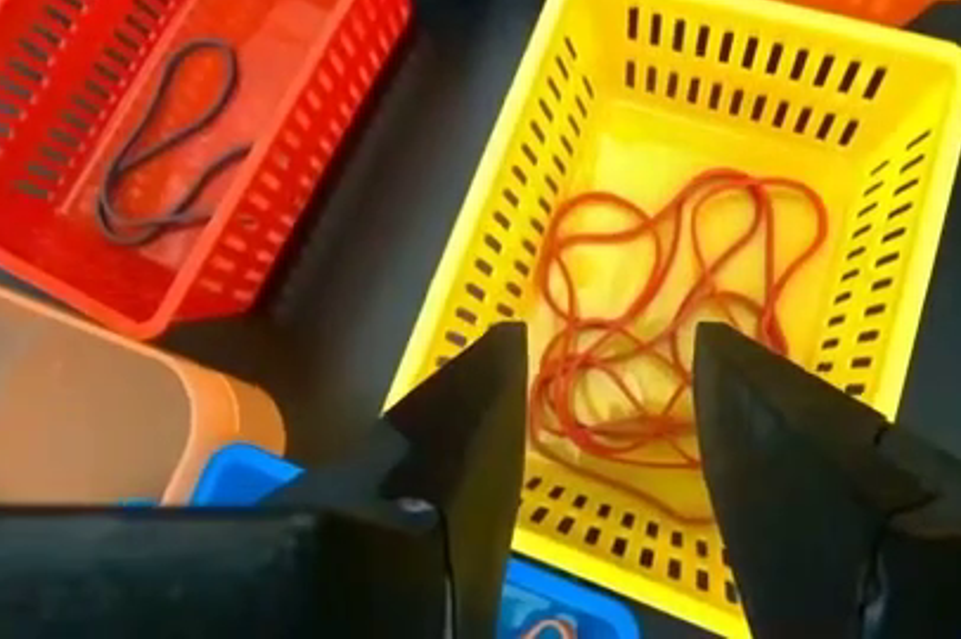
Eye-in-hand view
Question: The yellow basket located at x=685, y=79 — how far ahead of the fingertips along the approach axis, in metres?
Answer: ~0.145m.

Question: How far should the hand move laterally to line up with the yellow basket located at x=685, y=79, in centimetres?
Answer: Right by 3.3cm.

